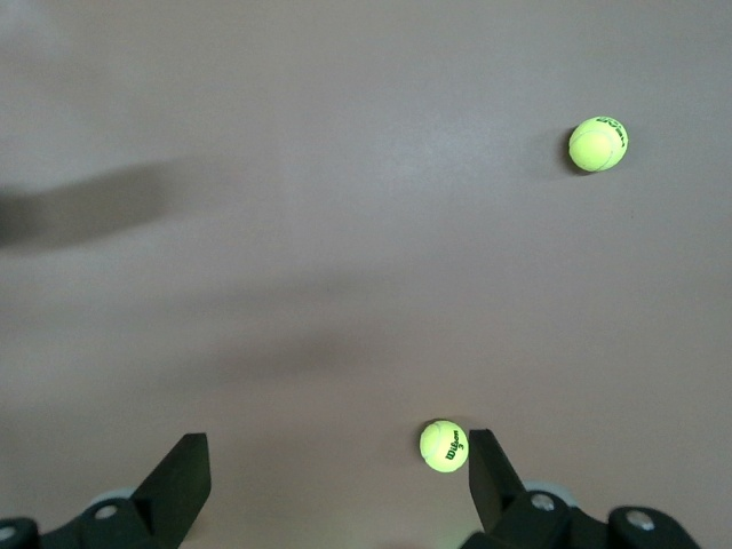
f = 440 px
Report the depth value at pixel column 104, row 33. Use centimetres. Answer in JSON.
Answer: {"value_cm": 58.0}
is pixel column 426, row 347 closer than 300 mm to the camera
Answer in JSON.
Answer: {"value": false}
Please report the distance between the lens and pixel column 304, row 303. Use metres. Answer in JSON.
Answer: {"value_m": 0.633}
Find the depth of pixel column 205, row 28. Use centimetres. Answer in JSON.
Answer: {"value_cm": 57.7}
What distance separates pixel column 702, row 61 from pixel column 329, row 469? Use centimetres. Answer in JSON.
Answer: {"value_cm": 76.5}
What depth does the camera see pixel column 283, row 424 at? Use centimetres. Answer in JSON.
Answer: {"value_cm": 66.3}
